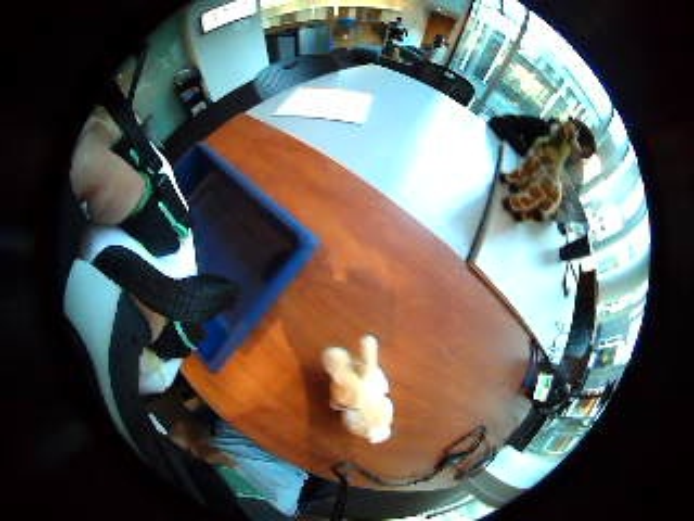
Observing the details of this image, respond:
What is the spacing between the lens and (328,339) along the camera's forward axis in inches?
7.31

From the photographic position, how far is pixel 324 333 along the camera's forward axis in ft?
0.614

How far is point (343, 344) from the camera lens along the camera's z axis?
18.6 cm

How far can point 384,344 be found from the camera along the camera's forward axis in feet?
0.622

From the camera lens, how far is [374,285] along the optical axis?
8.19 inches

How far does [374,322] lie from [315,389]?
0.118 m

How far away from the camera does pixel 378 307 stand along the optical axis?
0.663 ft

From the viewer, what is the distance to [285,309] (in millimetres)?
188

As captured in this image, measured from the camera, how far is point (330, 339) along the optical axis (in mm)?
186

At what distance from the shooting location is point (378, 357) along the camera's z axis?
184 millimetres

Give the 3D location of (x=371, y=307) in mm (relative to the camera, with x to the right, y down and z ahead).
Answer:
(25, 72, 201)

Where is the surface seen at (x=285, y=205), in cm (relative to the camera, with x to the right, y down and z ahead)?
(-9.5, -6.5, 21.7)

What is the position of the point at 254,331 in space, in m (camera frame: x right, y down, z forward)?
(-0.124, 0.102, 0.176)
